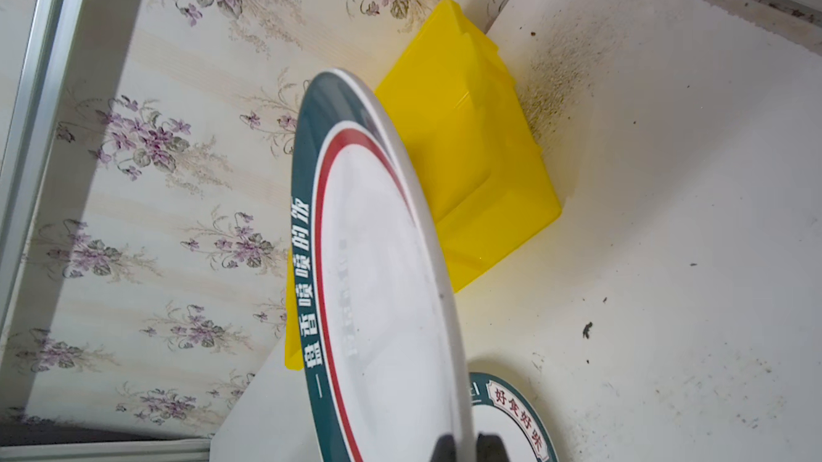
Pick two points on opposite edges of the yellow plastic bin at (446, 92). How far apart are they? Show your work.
Physical size: about 24.8 cm
Edge pixels: (421, 28), (509, 252)
Apparent size = sqrt((509 - 421)^2 + (252 - 28)^2) = 241 px
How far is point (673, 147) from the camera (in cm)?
31.0
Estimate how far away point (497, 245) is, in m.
0.377
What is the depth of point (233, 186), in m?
0.615
